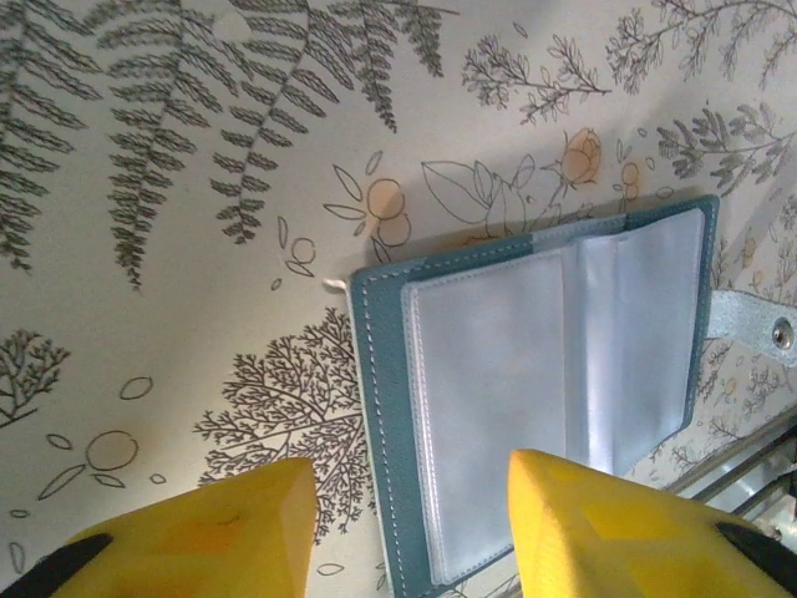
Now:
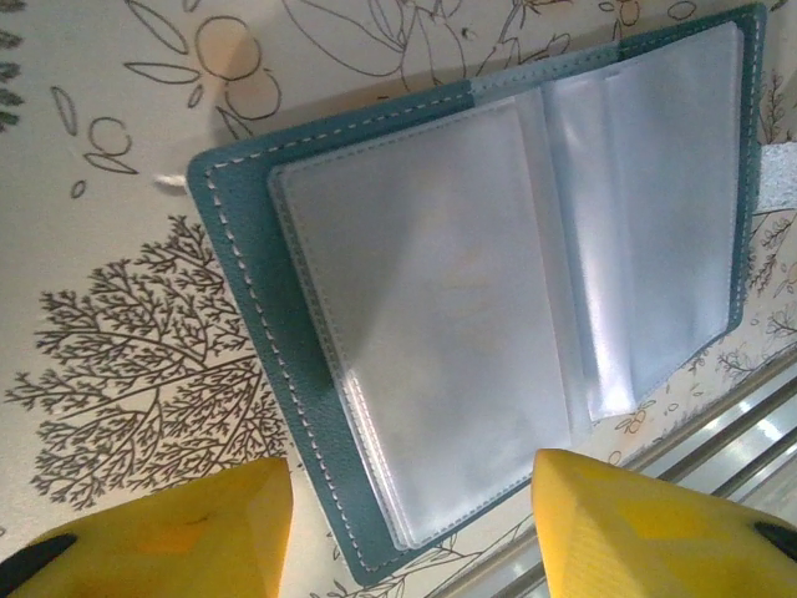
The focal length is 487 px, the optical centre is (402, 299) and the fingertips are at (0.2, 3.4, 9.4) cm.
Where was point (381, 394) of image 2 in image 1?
[444, 454]
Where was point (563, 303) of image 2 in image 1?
[572, 395]
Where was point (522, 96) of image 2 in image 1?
[565, 249]
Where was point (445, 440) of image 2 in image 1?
[480, 495]
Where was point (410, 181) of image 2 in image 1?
[488, 300]
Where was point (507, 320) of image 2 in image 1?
[535, 406]
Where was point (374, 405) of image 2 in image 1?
[438, 462]
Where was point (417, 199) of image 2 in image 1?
[491, 313]
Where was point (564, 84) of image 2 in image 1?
[591, 242]
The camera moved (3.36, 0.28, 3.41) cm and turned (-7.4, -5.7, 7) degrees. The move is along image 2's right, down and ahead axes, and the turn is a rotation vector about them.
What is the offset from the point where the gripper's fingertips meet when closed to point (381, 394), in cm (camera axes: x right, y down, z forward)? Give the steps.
Match in image 1: (444, 454)
Lens distortion: small
With the camera's turn undone = (444, 454) rotated by (7.4, 5.7, -7) degrees = (506, 380)
Shift in x = 506 − 381 = 125 px
Pixels from centre = 506 − 402 = 104 px
Depth = (focal length × move right − pixels from centre × move ahead) / shift = (487 × 3.36 − 104 × 3.41) / 125 = (1636.32 − 354.64) / 125 = 1281.68 / 125 = 10.3 cm
Right of the camera = (x − centre x) × depth / focal length = (381 − 402) × 10.3 / 487 = -0.4 cm
Down from the camera = (y − centre y) × depth / focal length = (394 − 299) × 10.3 / 487 = 2.0 cm
From the fingertips = (right, down, depth) − fingertips = (-0.4, 2.0, 10.3) − (0.2, 3.4, 9.4) = (-0.6, -1.4, 0.9) cm
Between the fingers? maybe
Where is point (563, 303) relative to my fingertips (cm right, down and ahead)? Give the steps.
Match in image 1: (572, 395)
Lens distortion: small
With the camera's turn undone = (572, 395) rotated by (7.4, 5.7, -7) degrees = (633, 309)
Shift in x = 633 − 563 = 70 px
Pixels from centre = 633 − 402 = 231 px
Depth = (focal length × move right − pixels from centre × move ahead) / shift = (487 × 3.36 − 231 × 3.41) / 70 = (1636.32 − 787.71) / 70 = 848.61 / 70 = 12.1 cm
Right of the camera = (x − centre x) × depth / focal length = (563 − 402) × 12.1 / 487 = 4.0 cm
Down from the camera = (y − centre y) × depth / focal length = (303 − 299) × 12.1 / 487 = 0.1 cm
From the fingertips = (right, down, depth) − fingertips = (4.0, 0.1, 12.1) − (0.2, 3.4, 9.4) = (3.8, -3.3, 2.7) cm
Between the fingers? no
